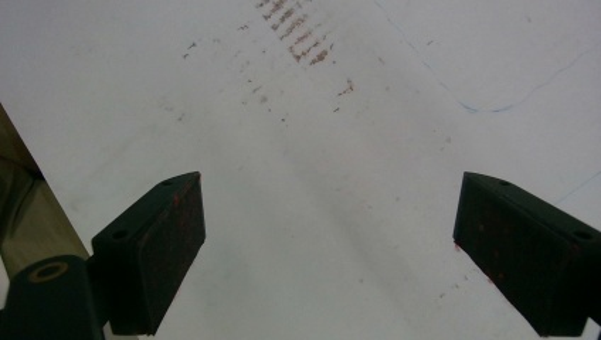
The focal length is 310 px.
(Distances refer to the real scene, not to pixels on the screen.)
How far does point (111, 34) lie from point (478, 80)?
323 millimetres

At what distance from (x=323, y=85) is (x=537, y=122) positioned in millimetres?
173

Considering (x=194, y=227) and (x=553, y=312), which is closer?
(x=553, y=312)

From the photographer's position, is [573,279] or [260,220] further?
[260,220]

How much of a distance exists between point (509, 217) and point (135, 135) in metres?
0.278

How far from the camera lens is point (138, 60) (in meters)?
0.275

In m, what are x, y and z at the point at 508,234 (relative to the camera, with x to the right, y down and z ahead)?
(0.052, 0.016, 0.076)

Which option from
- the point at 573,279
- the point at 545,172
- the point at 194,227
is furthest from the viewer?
the point at 545,172

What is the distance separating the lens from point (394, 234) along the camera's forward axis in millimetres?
244

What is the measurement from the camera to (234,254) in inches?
9.94

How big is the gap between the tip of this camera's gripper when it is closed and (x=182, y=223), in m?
0.051

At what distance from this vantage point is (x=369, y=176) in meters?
0.250

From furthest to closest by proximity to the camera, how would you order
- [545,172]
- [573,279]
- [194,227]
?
[545,172], [194,227], [573,279]

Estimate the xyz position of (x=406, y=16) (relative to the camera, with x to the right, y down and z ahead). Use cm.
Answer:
(9.0, -13.1, 26.0)

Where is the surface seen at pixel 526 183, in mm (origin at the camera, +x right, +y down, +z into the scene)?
(178, 11, 239)

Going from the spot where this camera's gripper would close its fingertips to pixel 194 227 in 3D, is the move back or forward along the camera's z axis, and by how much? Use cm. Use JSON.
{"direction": "back", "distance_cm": 2.2}

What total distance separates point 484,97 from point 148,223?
26.7 centimetres

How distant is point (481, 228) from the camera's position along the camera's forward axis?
3.36 inches

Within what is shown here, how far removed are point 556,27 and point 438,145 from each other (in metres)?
0.136

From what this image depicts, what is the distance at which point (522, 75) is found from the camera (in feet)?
0.812

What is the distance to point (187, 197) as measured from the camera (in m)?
0.086

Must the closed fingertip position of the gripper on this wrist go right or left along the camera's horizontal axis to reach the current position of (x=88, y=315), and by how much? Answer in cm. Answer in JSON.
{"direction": "left", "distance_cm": 4.3}

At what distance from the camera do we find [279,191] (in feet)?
0.835

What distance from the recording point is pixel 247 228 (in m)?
0.254

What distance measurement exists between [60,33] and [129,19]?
6.6cm

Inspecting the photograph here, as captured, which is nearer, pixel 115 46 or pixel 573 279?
pixel 573 279

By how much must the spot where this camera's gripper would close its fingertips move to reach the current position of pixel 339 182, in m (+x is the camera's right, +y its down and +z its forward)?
(0.023, 0.003, 0.139)
